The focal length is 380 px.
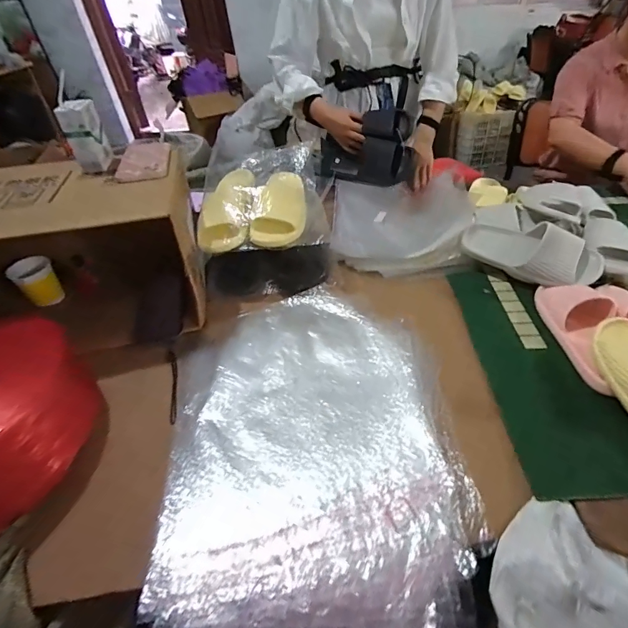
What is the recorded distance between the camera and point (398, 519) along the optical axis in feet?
1.557

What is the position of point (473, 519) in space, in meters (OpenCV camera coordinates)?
(0.197, 0.246, 0.475)

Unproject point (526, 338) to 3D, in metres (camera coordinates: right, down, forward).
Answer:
(0.382, 0.043, 0.652)

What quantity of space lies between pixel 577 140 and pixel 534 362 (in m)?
0.952

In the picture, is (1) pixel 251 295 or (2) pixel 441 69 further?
(2) pixel 441 69

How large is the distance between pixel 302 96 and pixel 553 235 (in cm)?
74.1

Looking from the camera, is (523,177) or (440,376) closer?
(440,376)

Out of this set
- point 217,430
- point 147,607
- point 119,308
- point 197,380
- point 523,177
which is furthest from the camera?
point 523,177

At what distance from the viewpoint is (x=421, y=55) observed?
1.013m

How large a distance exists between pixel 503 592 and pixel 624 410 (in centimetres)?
31.0

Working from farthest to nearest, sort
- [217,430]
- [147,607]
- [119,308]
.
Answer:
[119,308] → [217,430] → [147,607]

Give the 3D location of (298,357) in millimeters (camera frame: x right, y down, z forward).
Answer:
(-21, 70, 678)

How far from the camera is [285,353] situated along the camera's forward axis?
68.3cm

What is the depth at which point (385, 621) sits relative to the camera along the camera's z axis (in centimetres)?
42.5

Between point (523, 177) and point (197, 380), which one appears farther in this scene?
point (523, 177)

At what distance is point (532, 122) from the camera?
1517 millimetres

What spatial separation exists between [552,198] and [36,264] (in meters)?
1.154

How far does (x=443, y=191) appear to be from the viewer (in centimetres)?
103.1

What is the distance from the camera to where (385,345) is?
0.670 metres

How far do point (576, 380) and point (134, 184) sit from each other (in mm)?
811

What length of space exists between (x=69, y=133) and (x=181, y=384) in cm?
46.0

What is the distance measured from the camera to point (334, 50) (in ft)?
3.514

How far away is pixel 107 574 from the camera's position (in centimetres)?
51.3
